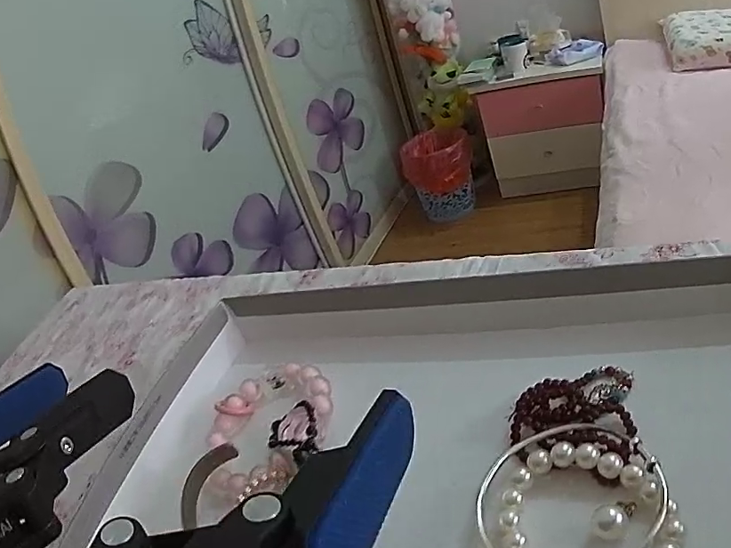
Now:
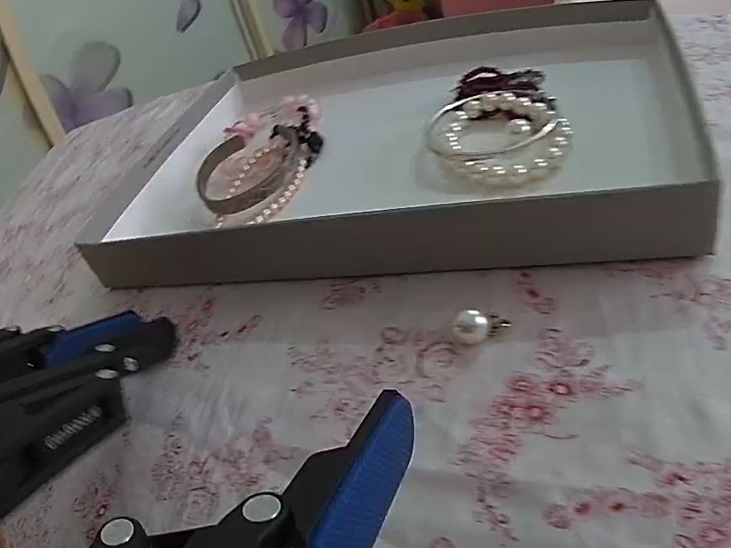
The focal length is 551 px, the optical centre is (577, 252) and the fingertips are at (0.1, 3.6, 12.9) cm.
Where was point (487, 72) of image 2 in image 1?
[556, 393]
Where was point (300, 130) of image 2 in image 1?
[303, 446]
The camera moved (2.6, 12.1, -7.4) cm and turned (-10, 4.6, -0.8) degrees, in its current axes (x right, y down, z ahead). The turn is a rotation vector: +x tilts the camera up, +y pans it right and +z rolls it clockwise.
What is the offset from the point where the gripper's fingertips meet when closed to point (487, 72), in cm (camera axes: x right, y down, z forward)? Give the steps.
In image 1: (556, 393)
Lens distortion: small
Without the rotation = (556, 393) rotated by (10, -4.6, 0.8) degrees = (511, 294)
Disparity in y = 294 − 72 = 222 px
Pixels from centre = 294 − 252 = 42 px
Depth = (focal length × move down − pixels from centre × move ahead) ÷ disparity = (551 × 12.1 − 42 × (-7.4)) ÷ 222 = (6667.1 − (-310.8)) ÷ 222 = 6977.9 ÷ 222 = 31.4 cm
Right of the camera ≈ -5.4 cm
Down from the camera ≈ -10.7 cm
Offset = (right, down, depth) − fingertips = (-5.4, -10.7, 31.4) − (0.1, 3.6, 12.9) = (-5.5, -14.3, 18.5) cm
Would the fingertips close on that exact spot? no
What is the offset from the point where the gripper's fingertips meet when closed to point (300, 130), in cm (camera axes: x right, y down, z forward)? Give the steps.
In image 1: (303, 446)
Lens distortion: too large to triangulate
Estimated depth ≈ 29.2 cm
Right of the camera ≈ -16.5 cm
Down from the camera ≈ -7.2 cm
Offset = (right, down, depth) − fingertips = (-16.5, -7.2, 29.2) − (0.1, 3.6, 12.9) = (-16.6, -10.8, 16.3) cm
Would the fingertips close on that exact spot? no
